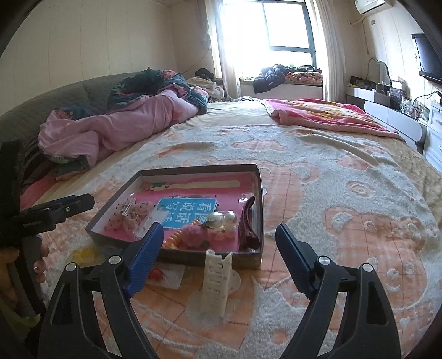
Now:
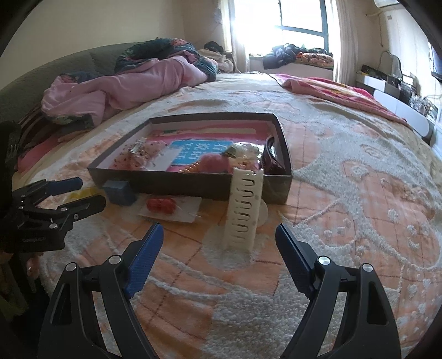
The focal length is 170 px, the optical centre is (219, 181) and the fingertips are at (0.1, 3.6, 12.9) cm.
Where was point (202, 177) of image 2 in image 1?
[183, 253]
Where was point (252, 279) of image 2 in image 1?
[224, 335]
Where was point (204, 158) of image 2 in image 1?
[185, 231]
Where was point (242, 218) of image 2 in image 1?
[214, 293]
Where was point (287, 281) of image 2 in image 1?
[251, 338]
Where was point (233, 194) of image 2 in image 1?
[206, 274]
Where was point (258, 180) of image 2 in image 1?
[226, 264]
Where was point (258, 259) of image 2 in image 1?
[229, 320]
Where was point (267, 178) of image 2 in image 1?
[237, 255]
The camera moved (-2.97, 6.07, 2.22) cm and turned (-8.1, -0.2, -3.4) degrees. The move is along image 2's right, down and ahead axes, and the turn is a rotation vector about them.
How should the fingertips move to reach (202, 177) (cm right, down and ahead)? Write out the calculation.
In image 1: (183, 253)
Lens distortion: too large to triangulate
Depth ~ 17.6 cm
Right of the camera = (x - centre x) * depth / focal length = (202 - 219) * 17.6 / 170 = -1.8 cm
Down from the camera = (y - centre y) * depth / focal length = (177 - 181) * 17.6 / 170 = -0.4 cm
Offset = (right, down, depth) - fingertips = (-1.8, -0.4, 17.6) - (0.1, 3.6, 12.9) = (-1.9, -4.0, 4.7) cm
Between the fingers? no
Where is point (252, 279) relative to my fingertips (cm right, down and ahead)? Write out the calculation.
In image 1: (224, 335)
Lens distortion: too large to triangulate
Depth ~ 11.6 cm
Right of the camera ~ 2.7 cm
Down from the camera ~ 7.7 cm
Offset = (right, down, depth) - fingertips = (2.7, 7.7, 11.6) - (0.1, 3.6, 12.9) = (2.6, 4.1, -1.3) cm
Between the fingers? no
